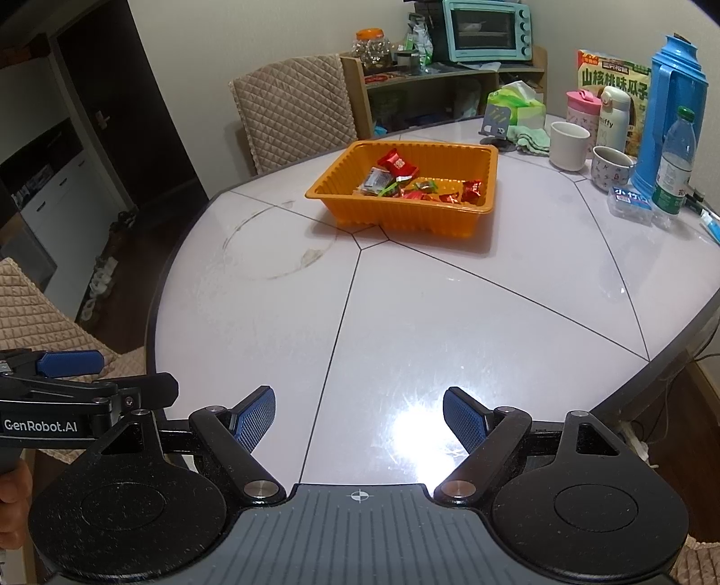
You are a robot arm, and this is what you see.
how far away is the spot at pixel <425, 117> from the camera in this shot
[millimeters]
1348
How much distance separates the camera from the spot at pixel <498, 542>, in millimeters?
42
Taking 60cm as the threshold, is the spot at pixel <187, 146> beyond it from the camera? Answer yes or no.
yes
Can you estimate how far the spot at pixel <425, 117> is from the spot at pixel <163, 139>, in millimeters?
2295
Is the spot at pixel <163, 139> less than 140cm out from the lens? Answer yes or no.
no
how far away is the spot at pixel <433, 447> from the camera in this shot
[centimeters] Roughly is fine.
29
